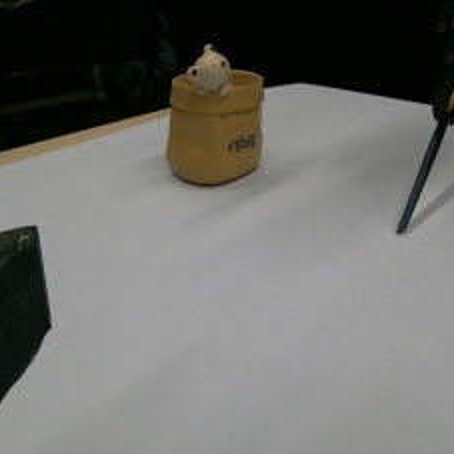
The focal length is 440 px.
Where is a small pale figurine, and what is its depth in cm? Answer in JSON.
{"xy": [209, 75], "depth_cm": 30.9}
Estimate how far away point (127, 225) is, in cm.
30.9
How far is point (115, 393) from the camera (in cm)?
18.4
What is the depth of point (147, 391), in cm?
18.5
